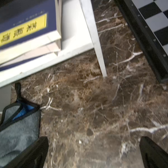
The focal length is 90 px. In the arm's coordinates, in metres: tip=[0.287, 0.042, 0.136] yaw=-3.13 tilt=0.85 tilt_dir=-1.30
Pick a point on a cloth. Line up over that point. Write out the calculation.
Cloth: pixel (3, 138)
Spot straight below the gripper: (111, 130)
Offset right in the image ≈ -0.274 m
Offset up in the image ≈ -0.022 m
Image right, in the arm's axes = (cos(yaw), sin(yaw)) = (cos(-3.13), sin(-3.13)) = (-1.000, -0.012)
Image up, in the arm's axes = (-sin(yaw), cos(yaw)) = (0.012, -1.000)
Move = offset right × image right + offset up × image up = -0.274 × (-1.000, -0.012) + (-0.022) × (0.012, -1.000) = (0.274, 0.025) m
New position = tip + move = (0.287, 0.042) + (0.274, 0.025) = (0.561, 0.067) m
Length of the move = √(0.274² + 0.025²) = 0.275 m
Lined up to begin with (within 0.02 m)? 0.275 ≥ 0.02, so no
